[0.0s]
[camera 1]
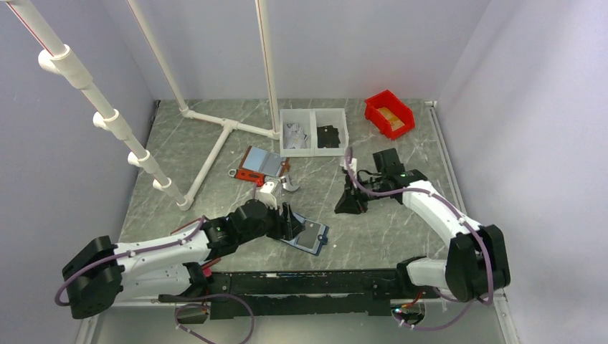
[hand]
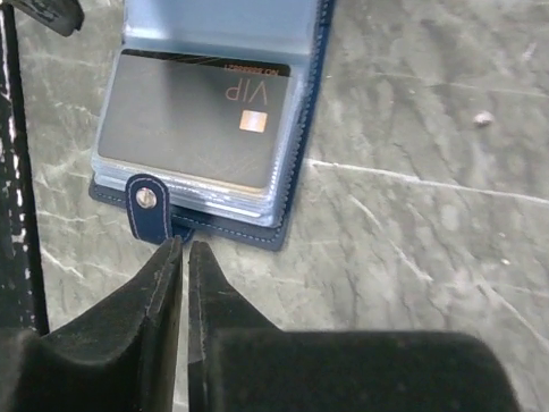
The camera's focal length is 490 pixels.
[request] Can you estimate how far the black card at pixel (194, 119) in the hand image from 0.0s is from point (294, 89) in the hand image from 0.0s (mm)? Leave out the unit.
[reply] 46
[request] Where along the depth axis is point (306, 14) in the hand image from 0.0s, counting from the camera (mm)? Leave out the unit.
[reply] 205
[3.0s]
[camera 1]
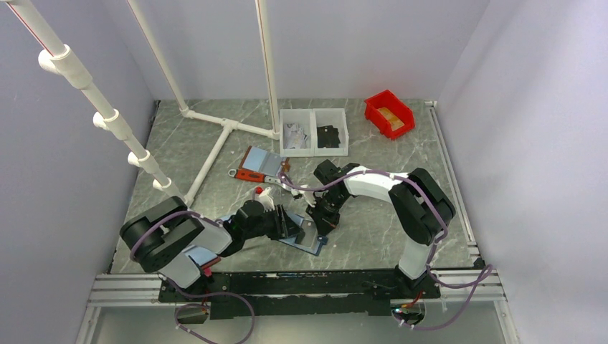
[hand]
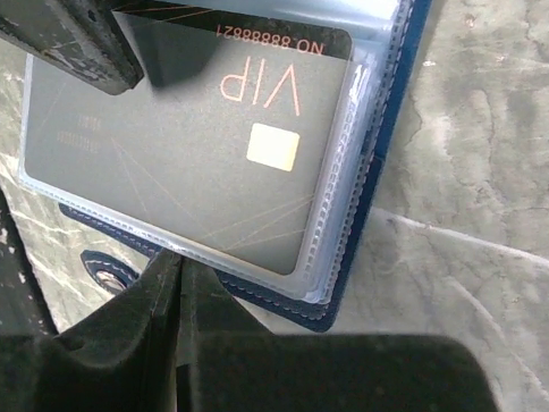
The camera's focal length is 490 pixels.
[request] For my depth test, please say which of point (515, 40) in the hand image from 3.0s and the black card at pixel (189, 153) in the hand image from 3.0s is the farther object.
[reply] black card at pixel (189, 153) in the hand image from 3.0s
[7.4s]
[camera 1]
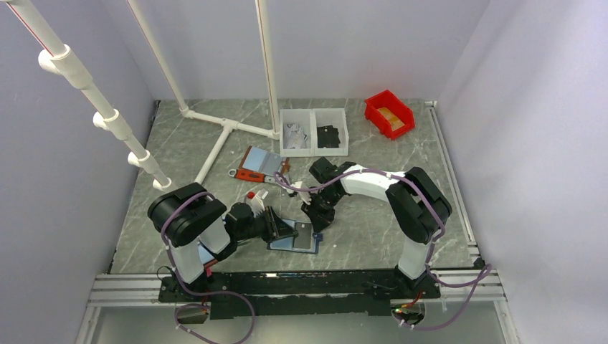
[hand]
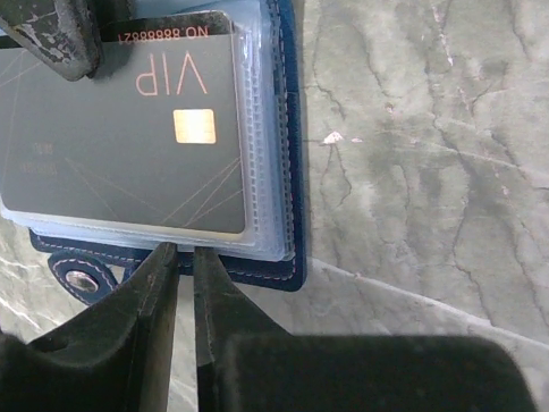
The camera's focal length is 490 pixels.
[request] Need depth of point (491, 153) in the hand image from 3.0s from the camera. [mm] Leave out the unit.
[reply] 112
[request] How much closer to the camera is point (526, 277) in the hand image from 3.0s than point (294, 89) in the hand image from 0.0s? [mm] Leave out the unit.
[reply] 87
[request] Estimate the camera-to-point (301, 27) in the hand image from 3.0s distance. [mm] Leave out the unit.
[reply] 105
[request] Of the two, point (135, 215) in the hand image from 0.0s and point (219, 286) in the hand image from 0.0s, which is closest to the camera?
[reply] point (219, 286) in the hand image from 0.0s
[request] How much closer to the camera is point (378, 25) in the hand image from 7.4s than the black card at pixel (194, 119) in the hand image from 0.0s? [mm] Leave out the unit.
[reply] 103
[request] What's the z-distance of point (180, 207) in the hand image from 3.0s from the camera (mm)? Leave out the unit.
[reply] 128
